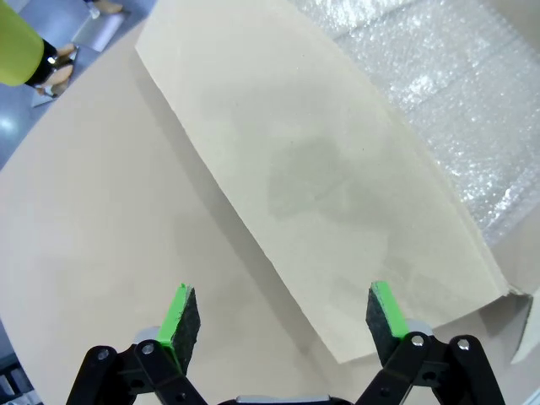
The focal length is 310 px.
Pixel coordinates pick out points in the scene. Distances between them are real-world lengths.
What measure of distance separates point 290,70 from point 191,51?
9.5cm

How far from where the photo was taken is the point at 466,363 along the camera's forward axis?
75mm

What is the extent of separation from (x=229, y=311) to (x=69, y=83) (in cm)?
166.9

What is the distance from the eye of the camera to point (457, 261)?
0.134 metres

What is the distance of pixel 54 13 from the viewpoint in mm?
1426

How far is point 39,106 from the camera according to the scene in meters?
1.343

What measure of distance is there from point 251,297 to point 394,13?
0.289m

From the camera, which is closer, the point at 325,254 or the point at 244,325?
the point at 325,254

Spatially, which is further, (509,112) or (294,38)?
(509,112)

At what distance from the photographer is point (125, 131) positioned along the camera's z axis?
27.6 cm

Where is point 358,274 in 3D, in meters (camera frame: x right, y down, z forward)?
(0.052, 0.040, 0.173)

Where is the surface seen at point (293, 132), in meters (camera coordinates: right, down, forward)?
(0.014, -0.044, 0.176)

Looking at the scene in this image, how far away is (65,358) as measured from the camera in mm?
265

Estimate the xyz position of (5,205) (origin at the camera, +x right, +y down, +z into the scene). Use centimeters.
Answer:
(-35.4, -0.2, 30.0)

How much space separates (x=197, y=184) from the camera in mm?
259

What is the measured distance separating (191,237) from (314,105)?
155mm

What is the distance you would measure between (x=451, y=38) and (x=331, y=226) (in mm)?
224

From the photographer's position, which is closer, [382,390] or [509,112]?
[382,390]

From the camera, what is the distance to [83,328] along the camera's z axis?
26.4cm

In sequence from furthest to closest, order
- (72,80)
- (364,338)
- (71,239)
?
(72,80)
(71,239)
(364,338)

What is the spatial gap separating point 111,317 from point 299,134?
0.803 ft

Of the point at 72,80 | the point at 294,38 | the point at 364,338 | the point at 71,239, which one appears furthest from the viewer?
the point at 72,80

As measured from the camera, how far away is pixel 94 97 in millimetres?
288
